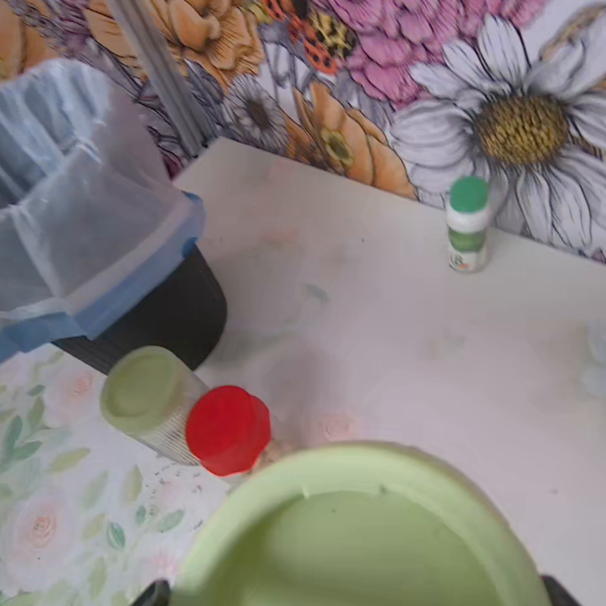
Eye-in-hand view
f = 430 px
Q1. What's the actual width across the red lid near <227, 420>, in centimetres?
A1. around 7.0 cm

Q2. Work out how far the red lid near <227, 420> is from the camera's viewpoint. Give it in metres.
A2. around 0.365 m

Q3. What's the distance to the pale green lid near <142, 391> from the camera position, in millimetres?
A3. around 396 mm

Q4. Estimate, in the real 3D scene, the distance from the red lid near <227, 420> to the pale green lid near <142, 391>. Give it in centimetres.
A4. around 9.5 cm

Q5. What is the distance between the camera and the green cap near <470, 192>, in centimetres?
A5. around 46.2 cm

